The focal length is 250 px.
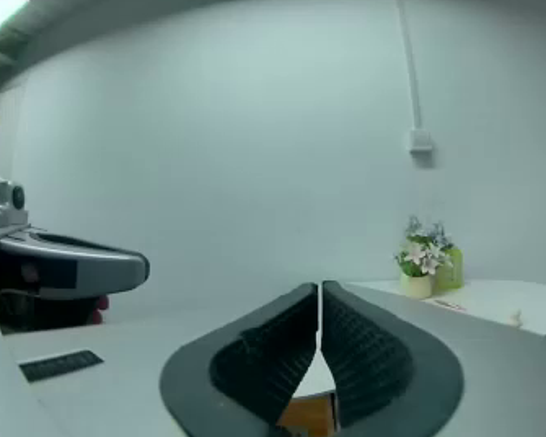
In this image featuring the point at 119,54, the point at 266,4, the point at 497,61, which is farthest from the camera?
the point at 119,54

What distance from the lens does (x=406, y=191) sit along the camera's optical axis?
0.934 metres

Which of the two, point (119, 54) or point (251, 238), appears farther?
point (119, 54)

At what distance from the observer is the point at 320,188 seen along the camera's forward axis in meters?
1.028

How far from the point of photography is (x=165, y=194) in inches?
48.19

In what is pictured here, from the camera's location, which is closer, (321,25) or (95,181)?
(321,25)

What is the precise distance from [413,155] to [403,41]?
57.2cm

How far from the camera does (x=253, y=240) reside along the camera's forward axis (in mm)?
1124

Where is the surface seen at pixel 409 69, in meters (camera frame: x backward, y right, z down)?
(-0.865, 0.611, -0.663)

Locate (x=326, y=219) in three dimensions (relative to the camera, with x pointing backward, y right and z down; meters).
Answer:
(-1.033, 0.225, 0.007)

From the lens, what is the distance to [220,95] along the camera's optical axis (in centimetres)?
110.7

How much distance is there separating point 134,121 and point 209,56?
1.810 ft

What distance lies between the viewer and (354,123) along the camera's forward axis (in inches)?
37.86

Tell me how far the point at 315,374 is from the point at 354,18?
1.392 m

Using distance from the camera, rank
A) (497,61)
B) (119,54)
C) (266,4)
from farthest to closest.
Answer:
(119,54), (266,4), (497,61)

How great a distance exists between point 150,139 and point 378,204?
1.178 m

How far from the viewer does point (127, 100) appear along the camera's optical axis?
126.0 cm

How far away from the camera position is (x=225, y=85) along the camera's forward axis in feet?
3.599

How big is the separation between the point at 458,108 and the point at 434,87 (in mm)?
151

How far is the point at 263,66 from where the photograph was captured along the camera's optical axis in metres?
1.041

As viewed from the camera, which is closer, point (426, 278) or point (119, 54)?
point (426, 278)

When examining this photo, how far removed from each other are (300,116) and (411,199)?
0.608 metres

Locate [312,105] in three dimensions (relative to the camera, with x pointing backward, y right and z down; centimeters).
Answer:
(-100.1, 16.4, -49.7)
